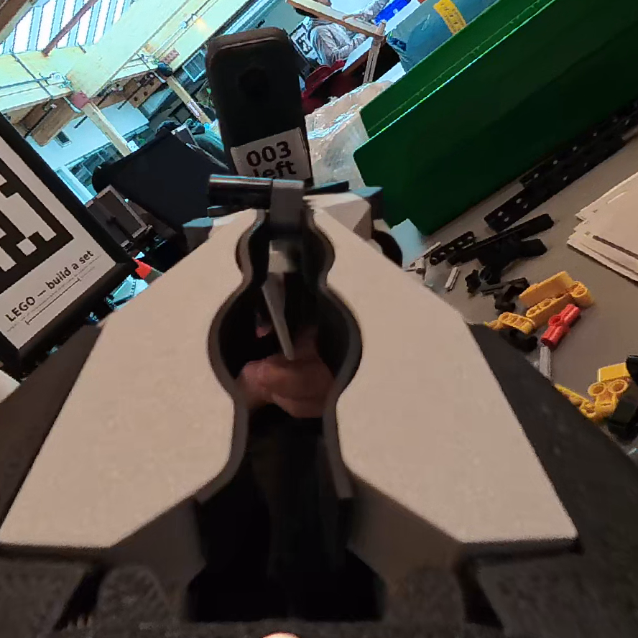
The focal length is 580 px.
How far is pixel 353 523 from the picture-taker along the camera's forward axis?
7.4cm

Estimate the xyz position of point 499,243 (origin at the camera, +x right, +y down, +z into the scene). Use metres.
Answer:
(0.123, -0.055, 0.403)

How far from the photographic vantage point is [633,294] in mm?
287

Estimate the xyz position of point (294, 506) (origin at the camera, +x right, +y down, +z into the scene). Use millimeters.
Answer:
(-14, 96, 314)

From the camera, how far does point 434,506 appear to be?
70mm

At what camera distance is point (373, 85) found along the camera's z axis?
0.67 metres

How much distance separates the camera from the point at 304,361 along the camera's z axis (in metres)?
0.27

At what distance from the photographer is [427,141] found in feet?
1.52

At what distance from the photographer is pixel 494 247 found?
1.319 ft

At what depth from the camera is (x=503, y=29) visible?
1.942 feet

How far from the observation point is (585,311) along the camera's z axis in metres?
0.30
